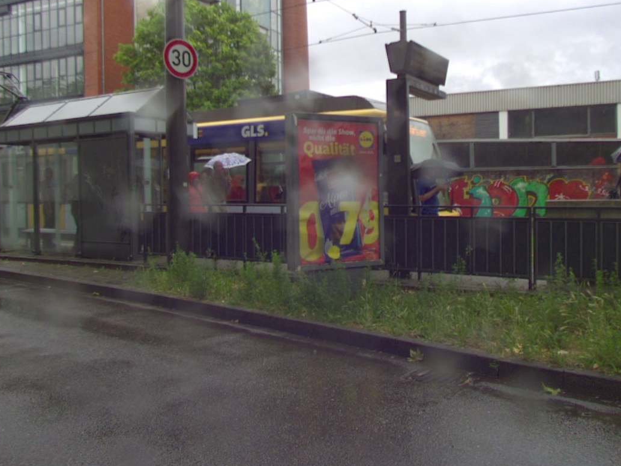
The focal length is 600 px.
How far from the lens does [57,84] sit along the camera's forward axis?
130 ft

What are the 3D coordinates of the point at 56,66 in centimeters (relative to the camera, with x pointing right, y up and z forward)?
(-1694, 1079, 3929)

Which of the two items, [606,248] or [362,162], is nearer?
[606,248]

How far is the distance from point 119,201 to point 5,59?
120ft

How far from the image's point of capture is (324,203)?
731cm

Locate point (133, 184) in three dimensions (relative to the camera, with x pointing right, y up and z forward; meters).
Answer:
(-3.10, 0.83, 10.46)

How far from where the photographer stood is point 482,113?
75.7ft

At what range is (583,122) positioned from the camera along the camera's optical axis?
21.6m

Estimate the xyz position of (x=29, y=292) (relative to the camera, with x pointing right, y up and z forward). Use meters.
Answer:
(-4.68, -0.95, 10.07)

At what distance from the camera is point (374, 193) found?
7556mm

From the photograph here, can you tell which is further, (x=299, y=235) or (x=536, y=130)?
(x=536, y=130)

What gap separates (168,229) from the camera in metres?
10.0

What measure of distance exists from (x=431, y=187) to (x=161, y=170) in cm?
513

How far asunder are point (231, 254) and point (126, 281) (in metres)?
1.70

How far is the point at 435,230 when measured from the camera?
777 centimetres

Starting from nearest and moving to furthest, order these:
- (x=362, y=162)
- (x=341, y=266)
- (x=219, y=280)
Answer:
1. (x=341, y=266)
2. (x=362, y=162)
3. (x=219, y=280)

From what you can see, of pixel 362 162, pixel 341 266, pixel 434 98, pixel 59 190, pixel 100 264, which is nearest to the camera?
pixel 341 266

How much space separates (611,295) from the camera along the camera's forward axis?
6.78m

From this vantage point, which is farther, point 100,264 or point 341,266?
point 100,264

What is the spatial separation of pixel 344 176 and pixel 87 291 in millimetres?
4459

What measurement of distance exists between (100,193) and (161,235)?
1.71m

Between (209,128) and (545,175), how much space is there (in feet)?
30.4

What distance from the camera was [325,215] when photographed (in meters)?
7.30
